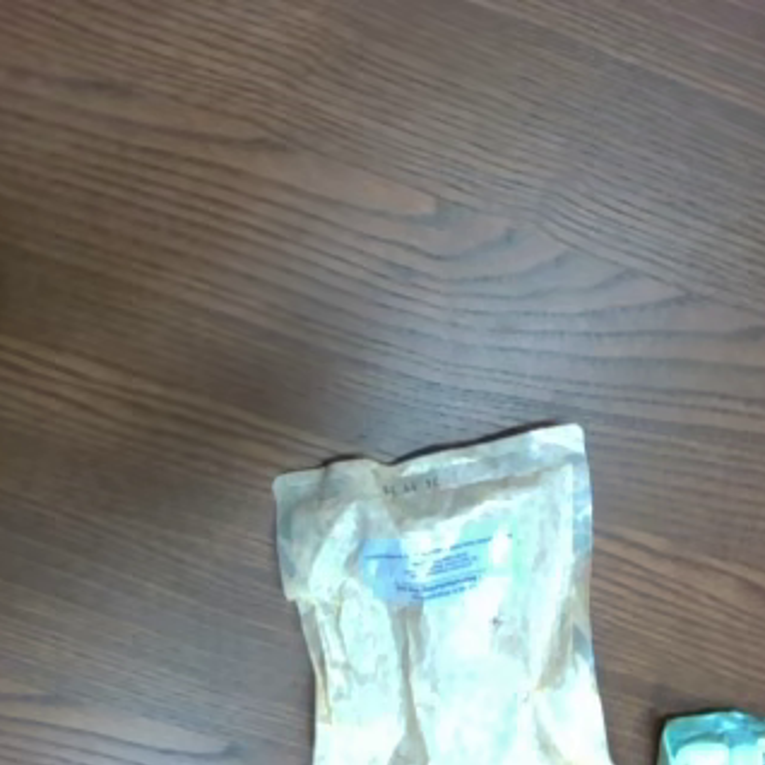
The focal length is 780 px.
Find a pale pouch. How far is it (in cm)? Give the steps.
Location: (436, 544)
Endpoints: (319, 680), (591, 646)
Apparent span = sqrt((591 - 319)^2 + (680 - 646)^2) = 274 px
True span ≈ 13.4 cm
Distance = focal length * true span / apparent span = 780 * 13.4 / 274 = 38.1 cm
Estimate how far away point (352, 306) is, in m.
0.369
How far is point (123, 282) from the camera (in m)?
0.359
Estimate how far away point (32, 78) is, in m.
0.345
